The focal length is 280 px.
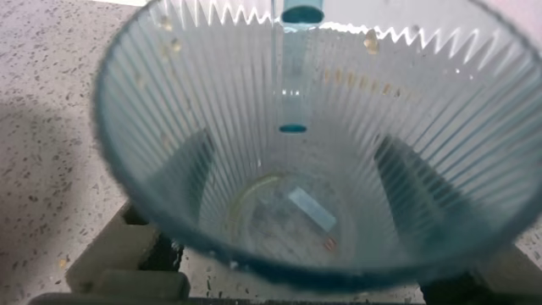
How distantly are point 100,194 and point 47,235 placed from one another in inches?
1.21

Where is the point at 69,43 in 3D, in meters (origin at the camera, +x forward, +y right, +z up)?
(0.204, -0.149, 0.084)

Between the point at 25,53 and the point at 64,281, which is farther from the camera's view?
the point at 25,53

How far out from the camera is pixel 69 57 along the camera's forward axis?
198 mm

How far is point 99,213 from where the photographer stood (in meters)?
0.146

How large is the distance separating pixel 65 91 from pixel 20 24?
85 millimetres

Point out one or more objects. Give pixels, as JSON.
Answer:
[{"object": "empty cup", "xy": [295, 169]}]

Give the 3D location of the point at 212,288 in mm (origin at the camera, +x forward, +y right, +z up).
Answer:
(132, -27, -64)

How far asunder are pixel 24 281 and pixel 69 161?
6.4 centimetres

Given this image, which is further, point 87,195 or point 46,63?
point 46,63

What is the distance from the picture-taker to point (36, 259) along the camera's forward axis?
135mm

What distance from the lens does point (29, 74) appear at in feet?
0.619

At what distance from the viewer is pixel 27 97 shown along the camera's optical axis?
18.0cm

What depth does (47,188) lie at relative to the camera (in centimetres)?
15.2

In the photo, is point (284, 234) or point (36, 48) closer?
point (284, 234)

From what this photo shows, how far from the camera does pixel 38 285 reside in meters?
0.129

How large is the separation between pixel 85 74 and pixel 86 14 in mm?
68

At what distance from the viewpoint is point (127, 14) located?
219mm
